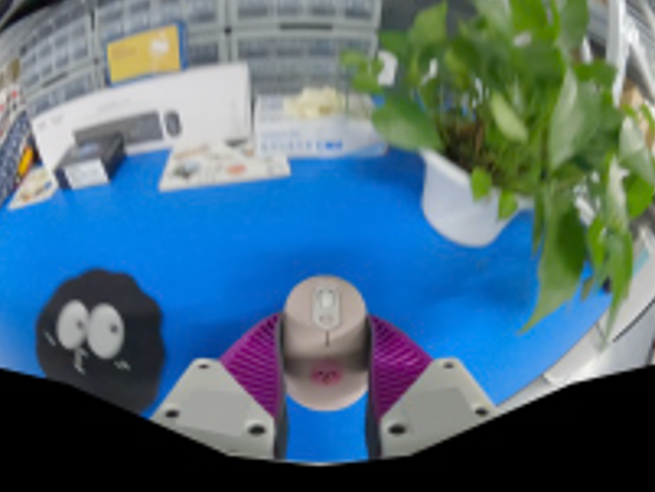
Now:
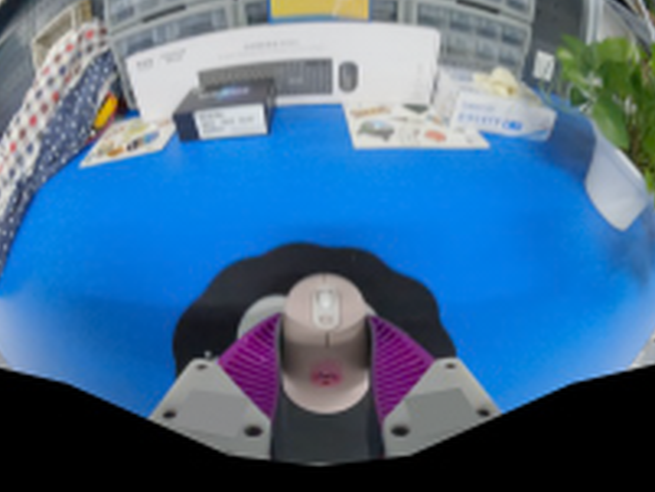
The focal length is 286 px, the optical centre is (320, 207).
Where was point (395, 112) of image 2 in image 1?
[213, 149]
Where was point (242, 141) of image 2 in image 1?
[93, 189]
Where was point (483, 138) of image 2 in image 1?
[288, 164]
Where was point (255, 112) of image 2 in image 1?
[98, 166]
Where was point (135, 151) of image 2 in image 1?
[38, 197]
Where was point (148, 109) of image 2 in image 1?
[47, 161]
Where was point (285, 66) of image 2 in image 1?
[126, 121]
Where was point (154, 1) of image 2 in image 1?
[49, 69]
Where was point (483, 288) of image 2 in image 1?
[207, 310]
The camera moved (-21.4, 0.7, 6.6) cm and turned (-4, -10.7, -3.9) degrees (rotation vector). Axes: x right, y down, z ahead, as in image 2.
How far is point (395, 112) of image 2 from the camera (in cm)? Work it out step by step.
In image 1: (213, 149)
Lens distortion: too large to triangulate
Depth: about 43.2 cm
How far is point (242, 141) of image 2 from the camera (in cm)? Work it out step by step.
In image 1: (93, 189)
Lens distortion: too large to triangulate
Depth: about 38.7 cm
